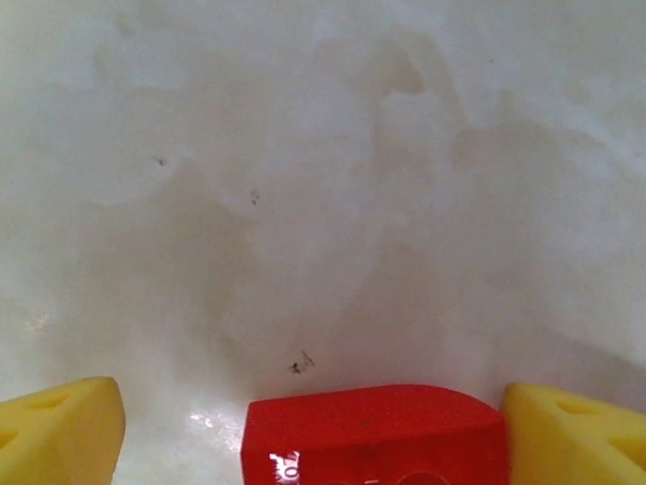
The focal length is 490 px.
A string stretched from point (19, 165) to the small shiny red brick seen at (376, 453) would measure 91 mm.
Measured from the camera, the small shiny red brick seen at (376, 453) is 85 mm away.
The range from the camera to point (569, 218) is 109 mm.
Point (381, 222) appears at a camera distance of 106 mm.
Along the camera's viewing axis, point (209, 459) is 111 mm out.
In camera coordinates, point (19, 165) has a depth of 99 mm.
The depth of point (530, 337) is 112 mm.
